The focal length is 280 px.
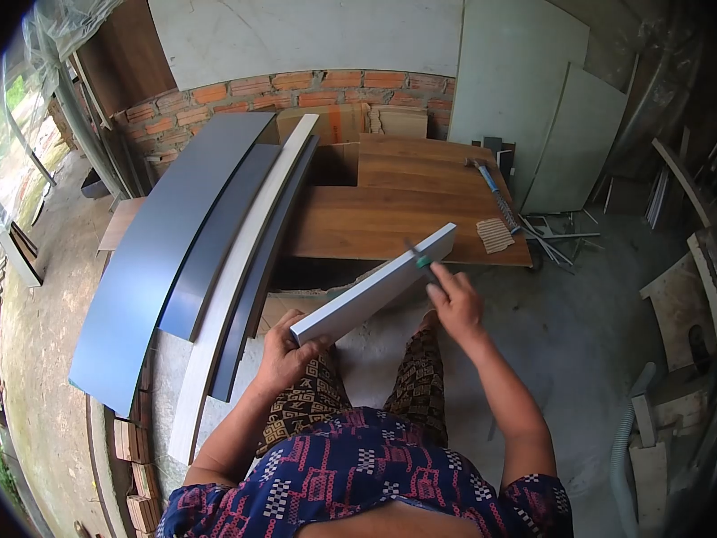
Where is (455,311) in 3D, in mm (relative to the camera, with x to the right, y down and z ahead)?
(155, 69, 421)

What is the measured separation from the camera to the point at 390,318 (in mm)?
1146

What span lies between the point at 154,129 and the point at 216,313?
1142mm

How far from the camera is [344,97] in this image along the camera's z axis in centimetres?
100.1

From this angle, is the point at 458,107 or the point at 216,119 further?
the point at 458,107

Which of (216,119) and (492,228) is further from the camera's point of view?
(216,119)

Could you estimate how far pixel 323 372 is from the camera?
563 millimetres

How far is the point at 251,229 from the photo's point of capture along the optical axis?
550 millimetres

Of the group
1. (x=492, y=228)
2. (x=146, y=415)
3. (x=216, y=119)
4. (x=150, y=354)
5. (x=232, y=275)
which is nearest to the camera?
(x=232, y=275)

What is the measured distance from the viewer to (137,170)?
102.9cm

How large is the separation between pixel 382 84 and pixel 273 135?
0.525m

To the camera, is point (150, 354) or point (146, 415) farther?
point (150, 354)

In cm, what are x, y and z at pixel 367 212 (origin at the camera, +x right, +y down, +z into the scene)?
(2.2, -13.9, 66.5)

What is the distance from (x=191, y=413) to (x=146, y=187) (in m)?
1.311

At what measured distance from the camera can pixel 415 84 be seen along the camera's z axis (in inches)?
38.92

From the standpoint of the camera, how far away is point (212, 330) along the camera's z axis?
17.53 inches

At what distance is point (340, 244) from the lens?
0.613 metres

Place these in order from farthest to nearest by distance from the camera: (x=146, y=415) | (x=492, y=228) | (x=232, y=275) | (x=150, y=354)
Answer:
1. (x=150, y=354)
2. (x=146, y=415)
3. (x=492, y=228)
4. (x=232, y=275)

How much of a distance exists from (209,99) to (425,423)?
1.360m

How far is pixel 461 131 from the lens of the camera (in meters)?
1.012

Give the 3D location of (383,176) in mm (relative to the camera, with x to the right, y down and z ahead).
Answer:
(68, -254, 728)

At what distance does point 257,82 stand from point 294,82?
153 mm

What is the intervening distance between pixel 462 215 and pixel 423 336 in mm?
502
